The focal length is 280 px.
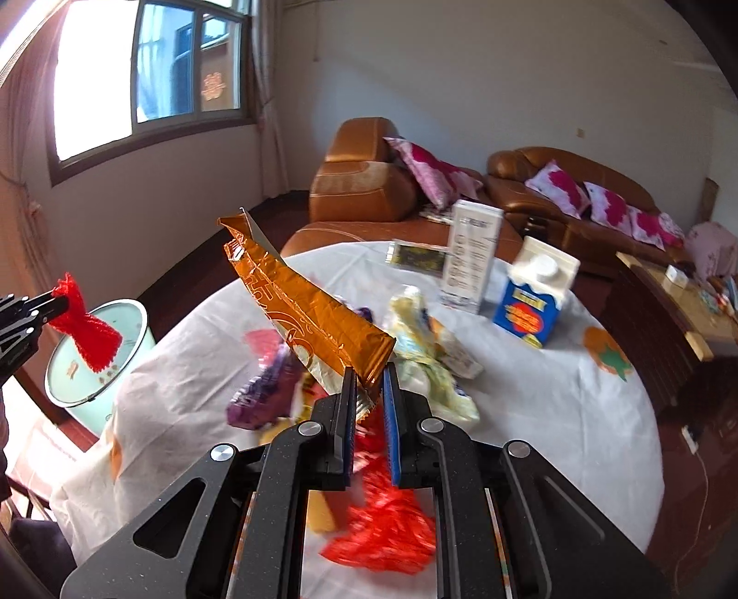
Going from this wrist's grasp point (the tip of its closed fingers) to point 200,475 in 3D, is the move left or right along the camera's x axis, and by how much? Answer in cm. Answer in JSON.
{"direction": "left", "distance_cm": 4.2}

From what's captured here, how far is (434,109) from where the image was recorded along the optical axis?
204.1 centimetres

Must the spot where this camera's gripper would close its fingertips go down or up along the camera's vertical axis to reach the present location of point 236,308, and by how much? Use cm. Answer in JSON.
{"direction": "up", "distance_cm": 2.9}

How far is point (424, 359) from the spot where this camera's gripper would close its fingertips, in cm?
12.3

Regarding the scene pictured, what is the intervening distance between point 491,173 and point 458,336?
2.367m

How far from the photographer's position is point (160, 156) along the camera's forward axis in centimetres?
113.6

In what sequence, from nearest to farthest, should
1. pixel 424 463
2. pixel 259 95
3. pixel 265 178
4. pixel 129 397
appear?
pixel 424 463 → pixel 129 397 → pixel 259 95 → pixel 265 178

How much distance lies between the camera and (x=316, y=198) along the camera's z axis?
46.02 inches

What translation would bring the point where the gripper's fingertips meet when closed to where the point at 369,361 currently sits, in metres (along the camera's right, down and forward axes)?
(0.001, -0.012, -0.015)

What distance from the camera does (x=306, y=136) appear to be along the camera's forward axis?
230.8 cm

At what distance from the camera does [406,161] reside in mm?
1335

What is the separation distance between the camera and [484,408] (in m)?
0.231

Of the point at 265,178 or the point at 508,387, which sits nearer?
the point at 508,387

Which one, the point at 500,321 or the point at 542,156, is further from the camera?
the point at 542,156

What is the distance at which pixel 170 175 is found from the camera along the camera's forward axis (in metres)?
1.265

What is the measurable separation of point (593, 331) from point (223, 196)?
2.231 m

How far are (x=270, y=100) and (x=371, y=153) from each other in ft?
4.857

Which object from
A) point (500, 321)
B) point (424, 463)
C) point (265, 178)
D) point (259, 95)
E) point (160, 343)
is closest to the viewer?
point (424, 463)

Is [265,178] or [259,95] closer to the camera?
[259,95]

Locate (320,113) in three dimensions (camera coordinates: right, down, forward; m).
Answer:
(-0.411, -1.739, 2.173)

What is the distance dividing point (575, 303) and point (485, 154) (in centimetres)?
242.4

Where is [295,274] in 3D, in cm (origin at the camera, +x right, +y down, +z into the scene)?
(-3.5, -1.4, 14.1)

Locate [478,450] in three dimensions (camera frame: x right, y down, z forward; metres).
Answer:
(0.031, 0.040, 0.066)

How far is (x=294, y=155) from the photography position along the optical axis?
2.420 m

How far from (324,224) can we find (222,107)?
1651 millimetres

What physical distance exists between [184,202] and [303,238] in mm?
1071

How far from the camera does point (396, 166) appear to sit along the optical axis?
1.305 m
